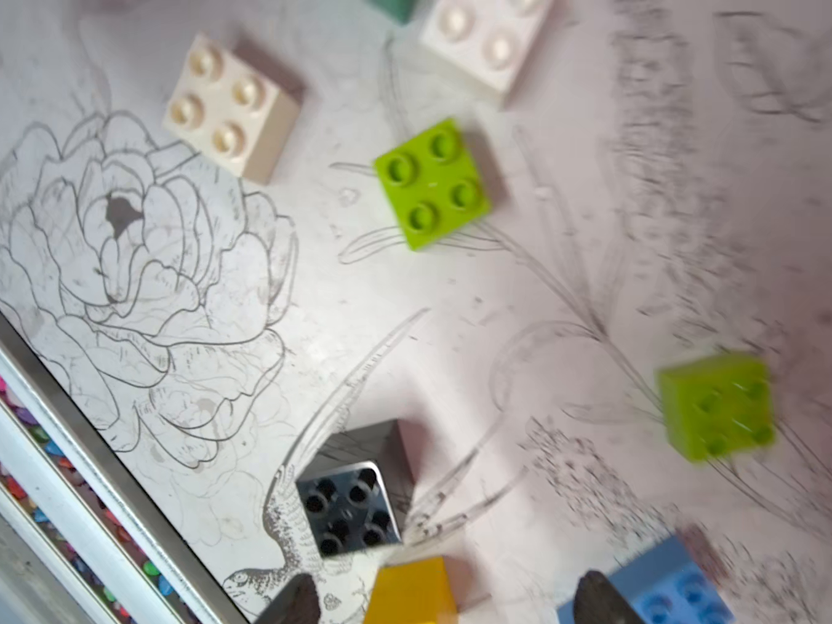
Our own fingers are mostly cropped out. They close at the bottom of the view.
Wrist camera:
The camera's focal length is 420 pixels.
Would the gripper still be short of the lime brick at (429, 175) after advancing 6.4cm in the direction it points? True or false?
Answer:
True
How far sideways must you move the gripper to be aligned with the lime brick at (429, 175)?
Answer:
The left/right gap between the gripper fingers and the lime brick at (429, 175) measures 0.7cm to the left.
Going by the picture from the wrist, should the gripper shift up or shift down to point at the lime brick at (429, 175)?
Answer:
To line up on the lime brick at (429, 175), the camera view shows the gripper should go up.
